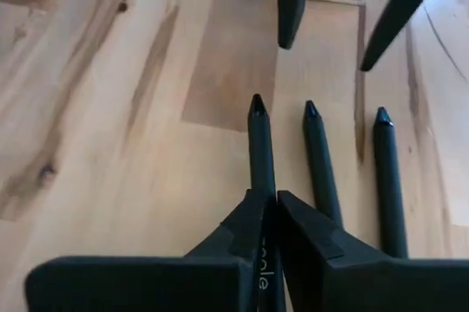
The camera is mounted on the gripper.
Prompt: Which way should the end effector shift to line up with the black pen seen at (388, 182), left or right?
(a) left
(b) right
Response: b

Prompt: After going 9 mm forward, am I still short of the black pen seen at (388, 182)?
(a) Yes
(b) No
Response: a

